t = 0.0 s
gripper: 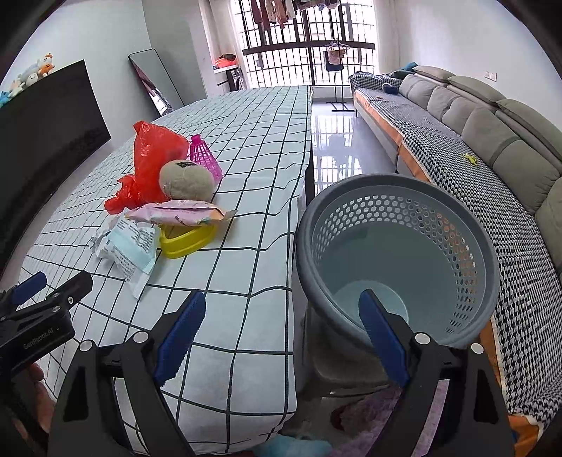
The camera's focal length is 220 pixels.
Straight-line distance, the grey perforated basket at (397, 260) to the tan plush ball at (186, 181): 0.379 metres.
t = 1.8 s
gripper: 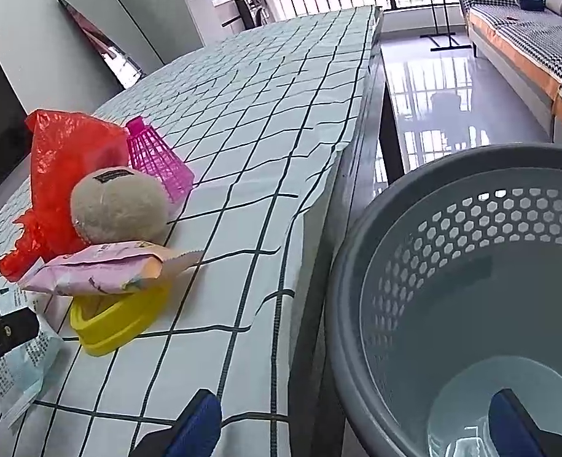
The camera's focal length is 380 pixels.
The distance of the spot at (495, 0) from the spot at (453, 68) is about 0.635 metres.
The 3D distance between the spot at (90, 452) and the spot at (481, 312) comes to 0.340 metres.
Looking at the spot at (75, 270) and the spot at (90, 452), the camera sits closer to the spot at (90, 452).
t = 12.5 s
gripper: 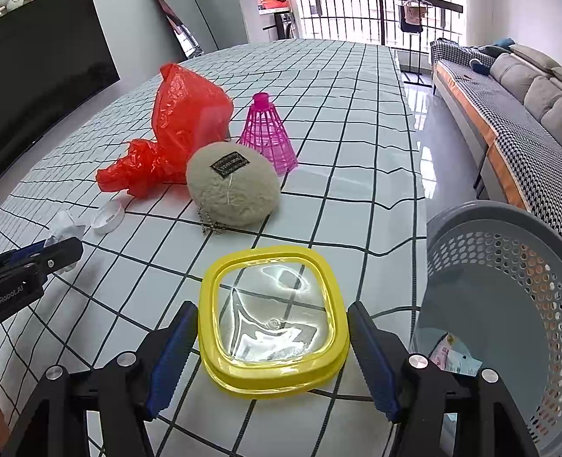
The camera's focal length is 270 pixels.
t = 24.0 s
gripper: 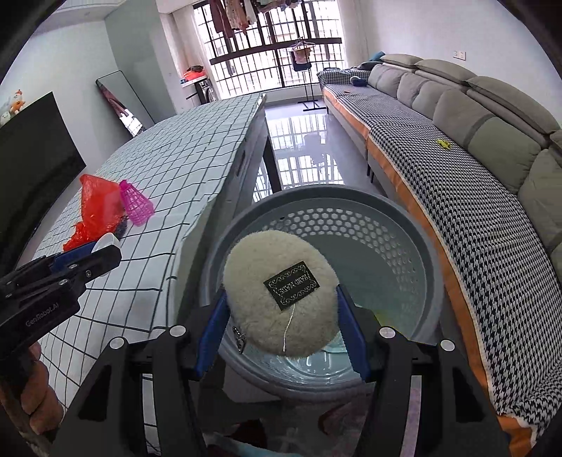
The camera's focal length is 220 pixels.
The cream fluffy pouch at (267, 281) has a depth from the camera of 0.101 metres.
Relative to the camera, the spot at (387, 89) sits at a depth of 1.621 metres.
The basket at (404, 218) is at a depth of 0.234 metres.
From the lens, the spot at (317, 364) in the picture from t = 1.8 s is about 0.160 metres away.
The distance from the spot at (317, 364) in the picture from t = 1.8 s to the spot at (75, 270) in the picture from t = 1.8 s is 0.149 metres.
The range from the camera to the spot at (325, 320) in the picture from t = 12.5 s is 0.106 metres.
